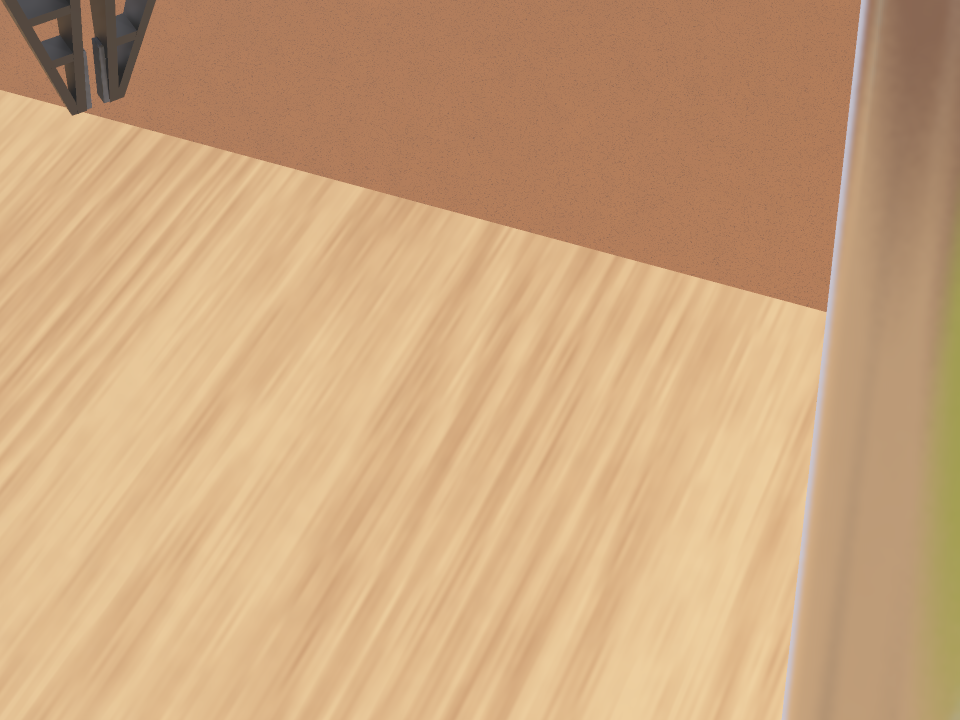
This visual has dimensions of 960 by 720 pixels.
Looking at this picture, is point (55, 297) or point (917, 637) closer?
point (917, 637)

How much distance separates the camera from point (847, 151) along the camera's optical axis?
201 millimetres

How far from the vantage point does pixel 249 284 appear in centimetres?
91.0

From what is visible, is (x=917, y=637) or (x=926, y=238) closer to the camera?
(x=926, y=238)

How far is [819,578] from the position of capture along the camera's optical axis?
0.224m

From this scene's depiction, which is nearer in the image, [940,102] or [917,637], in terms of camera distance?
[940,102]

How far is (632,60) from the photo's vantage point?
102.95 inches

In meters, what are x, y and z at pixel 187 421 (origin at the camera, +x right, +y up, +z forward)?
(-0.117, -0.025, 0.847)

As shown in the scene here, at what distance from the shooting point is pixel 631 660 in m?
0.763

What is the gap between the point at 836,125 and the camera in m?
2.525

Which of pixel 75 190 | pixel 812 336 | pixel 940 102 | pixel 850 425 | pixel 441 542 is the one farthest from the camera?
pixel 75 190

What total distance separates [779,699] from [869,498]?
556 millimetres

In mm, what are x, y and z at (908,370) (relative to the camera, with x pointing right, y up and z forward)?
(40, -1, 197)

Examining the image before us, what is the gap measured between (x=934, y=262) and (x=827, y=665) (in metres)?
0.058

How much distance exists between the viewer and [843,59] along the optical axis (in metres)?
2.628

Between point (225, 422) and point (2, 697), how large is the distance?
15.5 cm

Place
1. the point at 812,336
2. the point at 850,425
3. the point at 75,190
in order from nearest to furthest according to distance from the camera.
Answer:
1. the point at 850,425
2. the point at 812,336
3. the point at 75,190

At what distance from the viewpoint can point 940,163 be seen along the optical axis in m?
0.182

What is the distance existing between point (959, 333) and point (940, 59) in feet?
0.088

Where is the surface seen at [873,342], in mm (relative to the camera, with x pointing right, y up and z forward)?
(37, 2, 200)

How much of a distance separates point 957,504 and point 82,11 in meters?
2.563

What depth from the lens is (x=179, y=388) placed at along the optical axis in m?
0.861

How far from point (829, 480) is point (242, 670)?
56.1cm
